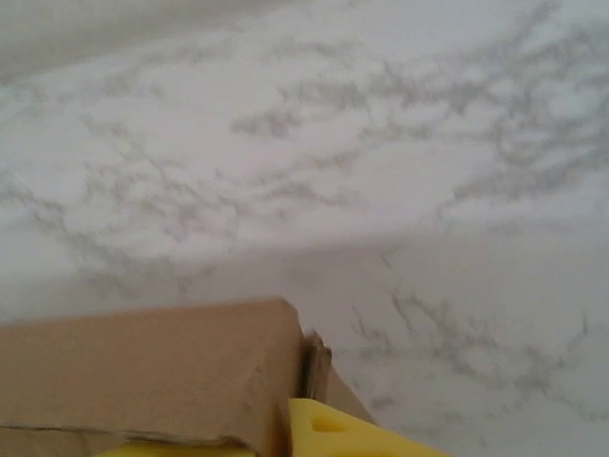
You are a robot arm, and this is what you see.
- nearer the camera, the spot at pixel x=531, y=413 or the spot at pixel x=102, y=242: The spot at pixel x=531, y=413
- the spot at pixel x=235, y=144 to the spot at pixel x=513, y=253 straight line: 0.229 m
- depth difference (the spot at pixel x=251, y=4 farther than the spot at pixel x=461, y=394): 0.280 m
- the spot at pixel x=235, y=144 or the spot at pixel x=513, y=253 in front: The spot at pixel x=513, y=253
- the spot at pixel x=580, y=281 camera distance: 0.251 m
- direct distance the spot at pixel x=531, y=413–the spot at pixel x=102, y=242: 0.317 m
